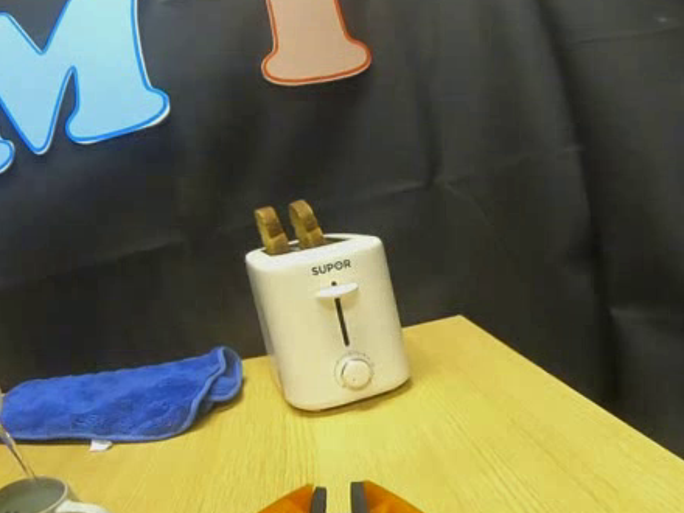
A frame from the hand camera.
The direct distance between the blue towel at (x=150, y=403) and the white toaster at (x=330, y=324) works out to 212 mm.
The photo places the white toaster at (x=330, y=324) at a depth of 438 mm.
